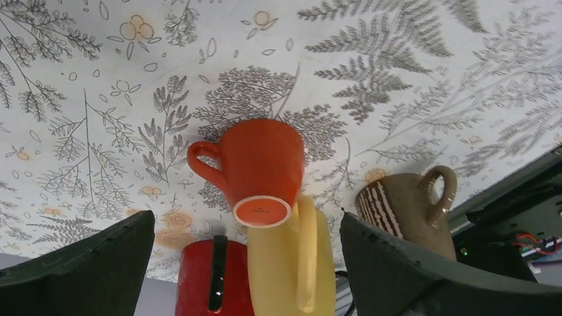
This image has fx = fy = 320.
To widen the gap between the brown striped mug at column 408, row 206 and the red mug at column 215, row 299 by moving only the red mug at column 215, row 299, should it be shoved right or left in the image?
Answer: left
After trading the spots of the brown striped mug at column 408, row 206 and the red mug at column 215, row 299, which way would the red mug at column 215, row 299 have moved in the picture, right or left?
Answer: right
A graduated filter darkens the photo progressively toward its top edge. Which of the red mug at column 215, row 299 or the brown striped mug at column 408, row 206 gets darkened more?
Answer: the brown striped mug
